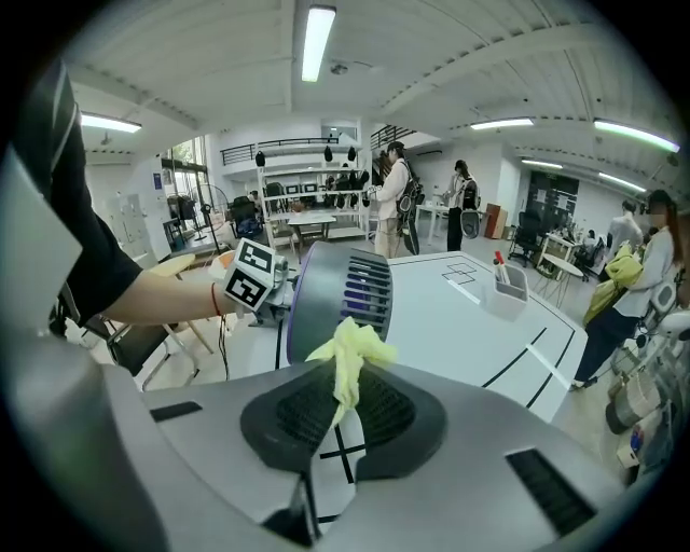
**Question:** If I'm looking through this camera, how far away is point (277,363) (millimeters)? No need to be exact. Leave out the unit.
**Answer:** 246

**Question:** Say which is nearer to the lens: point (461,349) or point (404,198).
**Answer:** point (461,349)

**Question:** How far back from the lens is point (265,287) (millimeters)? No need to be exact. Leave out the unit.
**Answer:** 223

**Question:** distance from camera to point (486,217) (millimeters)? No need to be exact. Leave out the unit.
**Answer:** 3483

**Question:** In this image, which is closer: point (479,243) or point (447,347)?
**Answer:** point (447,347)

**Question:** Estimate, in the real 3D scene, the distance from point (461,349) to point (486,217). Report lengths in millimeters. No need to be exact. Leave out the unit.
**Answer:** 5108

